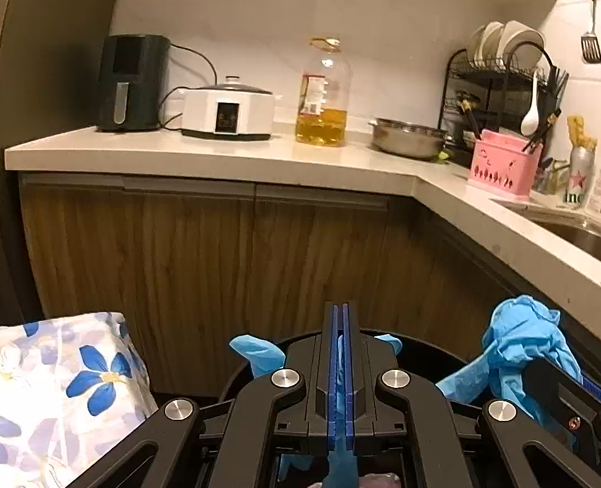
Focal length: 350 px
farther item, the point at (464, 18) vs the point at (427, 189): The point at (464, 18).
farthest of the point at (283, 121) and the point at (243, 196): The point at (283, 121).
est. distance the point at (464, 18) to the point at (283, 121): 34 inches.
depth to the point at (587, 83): 26 inches.
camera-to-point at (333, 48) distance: 35 inches.
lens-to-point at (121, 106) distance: 32 inches.
